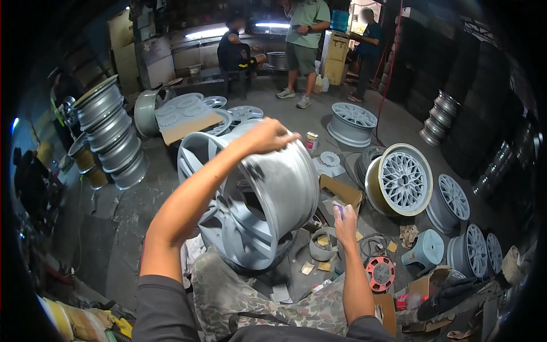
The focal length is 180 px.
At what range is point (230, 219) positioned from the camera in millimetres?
618

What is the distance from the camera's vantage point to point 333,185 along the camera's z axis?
1077 millimetres

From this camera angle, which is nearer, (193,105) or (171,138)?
(171,138)

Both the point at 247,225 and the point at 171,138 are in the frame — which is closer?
the point at 247,225

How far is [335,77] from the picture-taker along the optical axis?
96.05 inches

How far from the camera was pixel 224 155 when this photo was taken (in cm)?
31.2

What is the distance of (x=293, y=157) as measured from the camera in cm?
58.4

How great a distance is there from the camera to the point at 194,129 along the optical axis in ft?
3.165

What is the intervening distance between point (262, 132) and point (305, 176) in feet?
0.972

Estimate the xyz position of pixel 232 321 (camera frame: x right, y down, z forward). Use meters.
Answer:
(-0.134, 0.420, 0.370)

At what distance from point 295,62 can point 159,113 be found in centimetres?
172.7

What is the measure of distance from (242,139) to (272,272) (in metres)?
0.738

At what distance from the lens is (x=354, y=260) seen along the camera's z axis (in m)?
0.416

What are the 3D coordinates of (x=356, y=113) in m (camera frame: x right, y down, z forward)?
(0.801, -0.666, 1.590)

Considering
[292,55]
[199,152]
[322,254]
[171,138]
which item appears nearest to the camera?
[199,152]

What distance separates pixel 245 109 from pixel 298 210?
52.46 inches

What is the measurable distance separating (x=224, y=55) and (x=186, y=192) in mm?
2032

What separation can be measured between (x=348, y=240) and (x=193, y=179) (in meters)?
0.433

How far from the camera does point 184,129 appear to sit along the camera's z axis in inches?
37.33

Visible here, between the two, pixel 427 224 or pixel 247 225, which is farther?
pixel 427 224

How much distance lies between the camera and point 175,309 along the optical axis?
0.507ft

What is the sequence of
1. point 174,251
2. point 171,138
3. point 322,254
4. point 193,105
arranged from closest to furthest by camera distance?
point 174,251
point 322,254
point 171,138
point 193,105

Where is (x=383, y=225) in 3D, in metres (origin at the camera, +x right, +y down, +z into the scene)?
(0.707, 0.318, 0.989)
